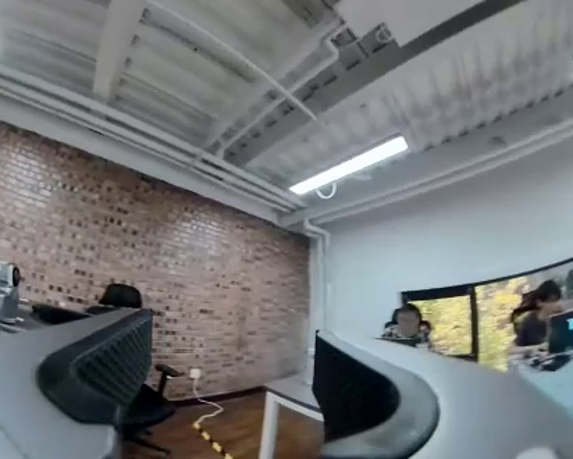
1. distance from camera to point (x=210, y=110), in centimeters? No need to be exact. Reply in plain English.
The z-distance from the camera to point (x=210, y=110) is 178 cm.
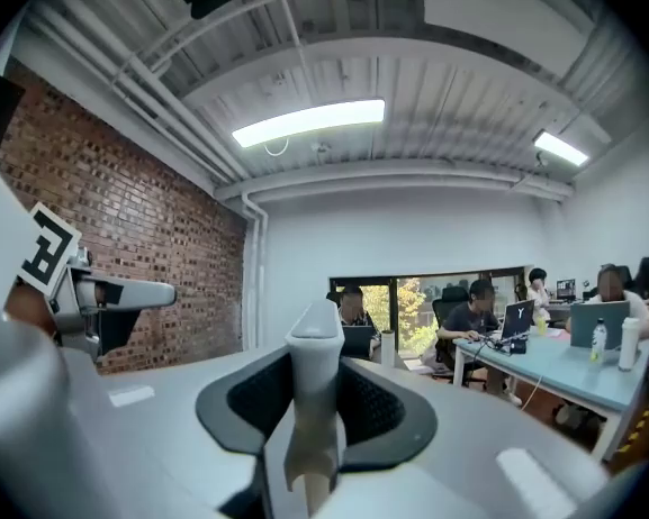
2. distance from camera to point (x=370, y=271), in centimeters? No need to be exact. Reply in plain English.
The z-distance from the camera to point (x=370, y=271) is 230 cm.
